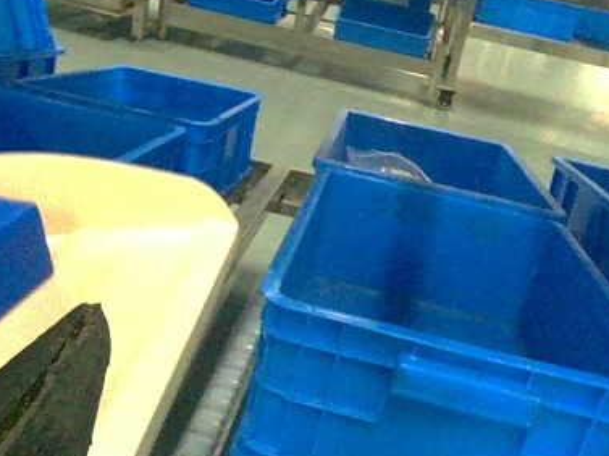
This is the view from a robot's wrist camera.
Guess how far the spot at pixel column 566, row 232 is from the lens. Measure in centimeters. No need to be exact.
It's 83 cm away.
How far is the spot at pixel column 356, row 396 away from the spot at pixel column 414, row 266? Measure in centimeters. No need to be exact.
Straight line: 44 cm.
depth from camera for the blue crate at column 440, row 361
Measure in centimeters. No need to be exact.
It's 47 cm away.
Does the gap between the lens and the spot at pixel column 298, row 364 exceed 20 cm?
Yes
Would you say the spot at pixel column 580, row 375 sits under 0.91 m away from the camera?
Yes
